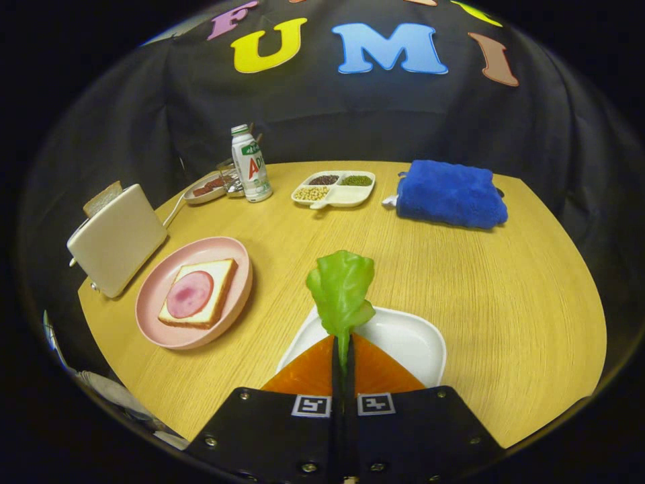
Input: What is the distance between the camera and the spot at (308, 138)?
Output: 67.3 centimetres
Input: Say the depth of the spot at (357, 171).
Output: 49.4 centimetres
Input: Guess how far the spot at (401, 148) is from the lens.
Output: 61.3 centimetres
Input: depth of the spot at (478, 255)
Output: 25.3 centimetres
